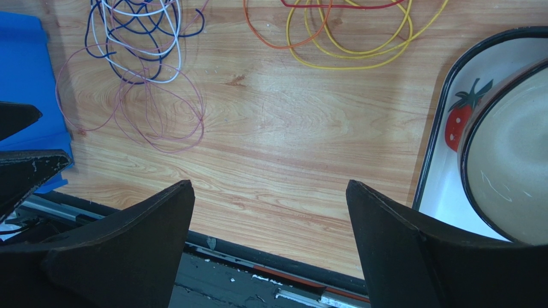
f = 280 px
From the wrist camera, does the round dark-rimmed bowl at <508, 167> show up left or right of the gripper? right
